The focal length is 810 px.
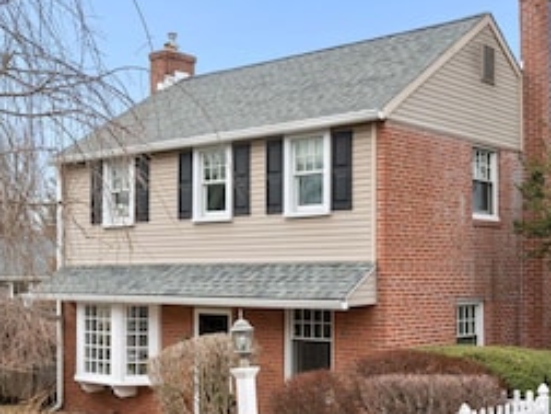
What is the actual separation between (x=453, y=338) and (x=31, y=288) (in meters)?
10.6

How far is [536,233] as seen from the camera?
1423 cm

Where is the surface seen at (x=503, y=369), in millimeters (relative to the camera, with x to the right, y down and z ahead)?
(3129, 2211, 10737)

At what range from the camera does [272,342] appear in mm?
14204

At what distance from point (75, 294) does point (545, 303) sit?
31.8 feet

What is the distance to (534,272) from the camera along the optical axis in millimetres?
15907

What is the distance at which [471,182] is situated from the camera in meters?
14.8

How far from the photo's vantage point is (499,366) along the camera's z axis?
10.8 m

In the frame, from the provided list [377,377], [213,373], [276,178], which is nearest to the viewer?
[377,377]

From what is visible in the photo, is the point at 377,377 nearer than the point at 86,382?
Yes

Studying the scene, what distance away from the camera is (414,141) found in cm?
1369

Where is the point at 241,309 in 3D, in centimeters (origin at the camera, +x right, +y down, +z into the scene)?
(-61, 188, 1456)

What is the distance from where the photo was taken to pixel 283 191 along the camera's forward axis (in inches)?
569

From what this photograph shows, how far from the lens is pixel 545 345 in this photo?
15.8 m

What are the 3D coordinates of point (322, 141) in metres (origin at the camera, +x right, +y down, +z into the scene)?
(0.82, -1.10, 14.12)

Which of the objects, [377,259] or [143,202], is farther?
[143,202]

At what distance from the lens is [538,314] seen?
1582cm

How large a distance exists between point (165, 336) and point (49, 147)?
12316 mm

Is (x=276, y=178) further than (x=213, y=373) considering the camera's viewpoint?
Yes

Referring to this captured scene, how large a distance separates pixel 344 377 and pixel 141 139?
654 cm

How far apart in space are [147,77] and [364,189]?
9094mm

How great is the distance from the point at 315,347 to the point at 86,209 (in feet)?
31.8

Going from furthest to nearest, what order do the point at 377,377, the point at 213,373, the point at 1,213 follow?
the point at 213,373, the point at 377,377, the point at 1,213
